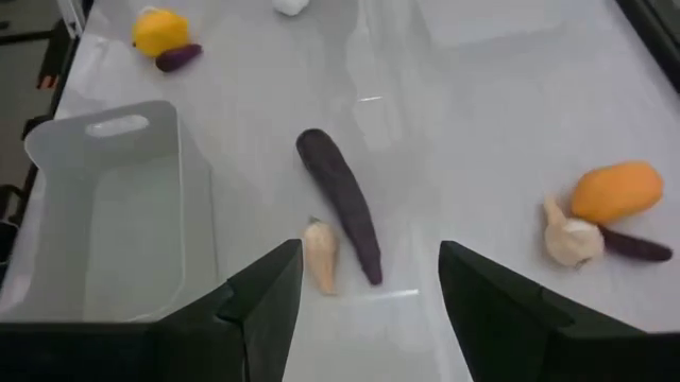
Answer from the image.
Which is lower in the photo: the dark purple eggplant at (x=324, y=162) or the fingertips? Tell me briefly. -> In the photo, the fingertips appear lower than the dark purple eggplant at (x=324, y=162).
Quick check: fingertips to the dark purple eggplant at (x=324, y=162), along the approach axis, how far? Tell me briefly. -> Close to 224 mm.
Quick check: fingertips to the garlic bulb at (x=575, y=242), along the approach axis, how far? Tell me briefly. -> Close to 154 mm.
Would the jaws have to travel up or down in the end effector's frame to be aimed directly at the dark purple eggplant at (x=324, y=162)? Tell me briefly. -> Shift down.
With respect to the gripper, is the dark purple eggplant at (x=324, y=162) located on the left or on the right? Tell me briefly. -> That's left.
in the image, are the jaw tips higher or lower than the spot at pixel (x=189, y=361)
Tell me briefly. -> In the image, the jaw tips appear higher than the spot at pixel (x=189, y=361).
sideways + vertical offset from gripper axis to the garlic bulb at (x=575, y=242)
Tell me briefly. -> You'd move 182 mm to the right and 81 mm down.
